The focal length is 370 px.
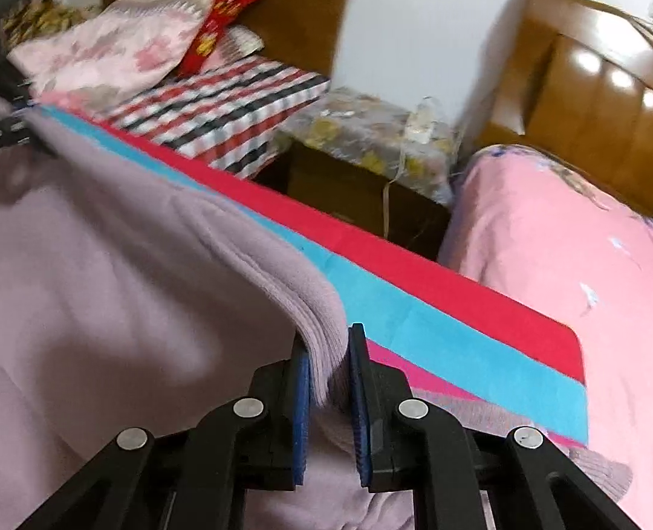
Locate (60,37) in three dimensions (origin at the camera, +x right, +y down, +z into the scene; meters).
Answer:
(-1.123, -0.939, 1.048)

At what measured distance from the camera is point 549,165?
927 millimetres

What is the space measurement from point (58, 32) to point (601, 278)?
2.445 m

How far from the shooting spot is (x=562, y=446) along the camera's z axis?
0.221 m

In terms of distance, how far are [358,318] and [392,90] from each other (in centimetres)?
125.7

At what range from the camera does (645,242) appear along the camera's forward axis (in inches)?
29.79

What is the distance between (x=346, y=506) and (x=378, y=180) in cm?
103.0

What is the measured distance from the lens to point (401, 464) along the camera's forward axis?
6.4 cm

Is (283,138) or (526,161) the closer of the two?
(526,161)

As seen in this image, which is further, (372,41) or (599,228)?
(372,41)

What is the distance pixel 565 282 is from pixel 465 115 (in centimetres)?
92.0

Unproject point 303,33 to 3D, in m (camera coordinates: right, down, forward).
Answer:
(-0.088, -0.898, 1.254)

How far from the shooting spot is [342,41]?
4.092 ft

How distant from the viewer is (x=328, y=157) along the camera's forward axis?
112.3 cm

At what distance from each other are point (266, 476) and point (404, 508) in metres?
0.110

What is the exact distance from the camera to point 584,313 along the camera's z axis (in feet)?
1.597

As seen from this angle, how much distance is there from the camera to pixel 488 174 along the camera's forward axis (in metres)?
0.853

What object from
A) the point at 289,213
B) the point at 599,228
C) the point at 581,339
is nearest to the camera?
the point at 289,213

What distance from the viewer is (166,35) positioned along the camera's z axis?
0.928 metres

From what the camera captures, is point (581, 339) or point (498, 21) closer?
point (581, 339)

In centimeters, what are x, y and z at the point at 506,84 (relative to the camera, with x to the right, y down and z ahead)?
(59.6, -58.3, 102.0)

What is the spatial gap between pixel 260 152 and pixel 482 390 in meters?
0.990

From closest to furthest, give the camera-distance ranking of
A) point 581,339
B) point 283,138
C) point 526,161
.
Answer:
point 581,339 → point 526,161 → point 283,138
